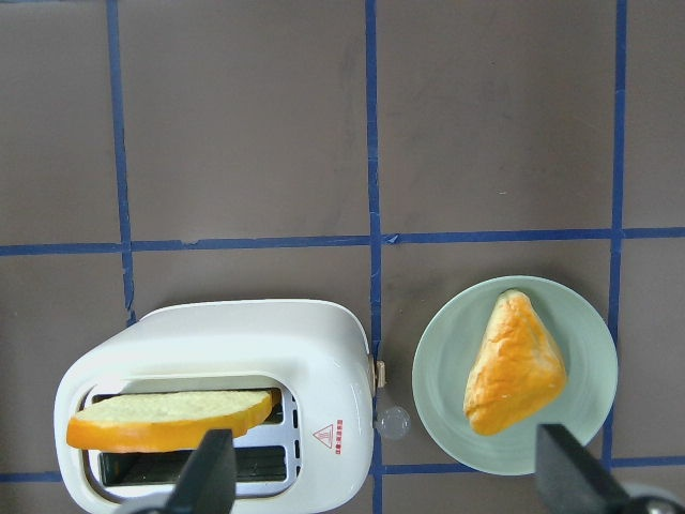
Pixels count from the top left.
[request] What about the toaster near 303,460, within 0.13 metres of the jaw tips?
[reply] no
